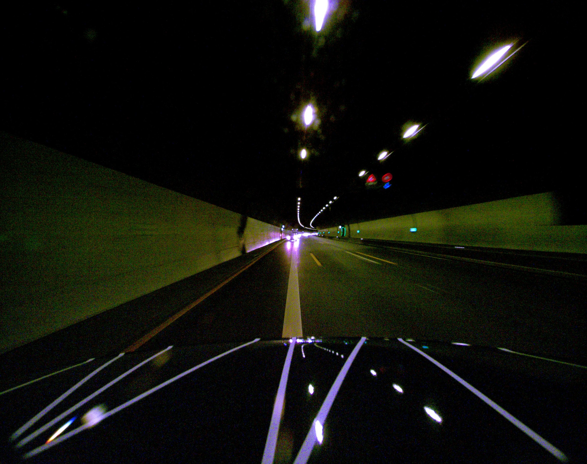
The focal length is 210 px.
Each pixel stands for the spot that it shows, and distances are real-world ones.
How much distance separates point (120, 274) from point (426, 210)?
73.4ft

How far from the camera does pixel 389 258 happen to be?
37.8ft

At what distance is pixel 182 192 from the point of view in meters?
7.10

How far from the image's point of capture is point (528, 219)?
11275 millimetres

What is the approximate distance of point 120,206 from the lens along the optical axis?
485cm

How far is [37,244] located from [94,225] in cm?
101

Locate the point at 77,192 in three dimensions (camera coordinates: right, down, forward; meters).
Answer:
(-4.06, -0.77, 3.86)

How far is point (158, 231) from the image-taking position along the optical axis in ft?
20.6

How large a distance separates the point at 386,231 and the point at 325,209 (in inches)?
1037

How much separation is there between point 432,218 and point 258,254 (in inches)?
636

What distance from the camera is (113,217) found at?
187 inches

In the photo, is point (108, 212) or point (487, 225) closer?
point (108, 212)

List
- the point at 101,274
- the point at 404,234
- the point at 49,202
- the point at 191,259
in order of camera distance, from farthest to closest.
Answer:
the point at 404,234, the point at 191,259, the point at 101,274, the point at 49,202

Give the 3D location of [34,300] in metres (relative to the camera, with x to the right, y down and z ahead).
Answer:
(-4.08, 1.04, 3.24)

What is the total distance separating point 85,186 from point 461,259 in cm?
1260

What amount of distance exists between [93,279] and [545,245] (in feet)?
58.6

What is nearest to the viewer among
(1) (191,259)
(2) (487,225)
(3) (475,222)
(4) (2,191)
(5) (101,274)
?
(4) (2,191)

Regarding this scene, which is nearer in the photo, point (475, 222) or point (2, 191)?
point (2, 191)

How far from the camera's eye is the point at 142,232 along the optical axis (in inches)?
220

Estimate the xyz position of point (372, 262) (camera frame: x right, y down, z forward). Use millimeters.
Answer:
(3938, 1428, 10376)

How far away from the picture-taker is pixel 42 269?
338 cm

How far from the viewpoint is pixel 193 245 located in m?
8.45

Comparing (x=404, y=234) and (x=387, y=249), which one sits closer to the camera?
(x=387, y=249)
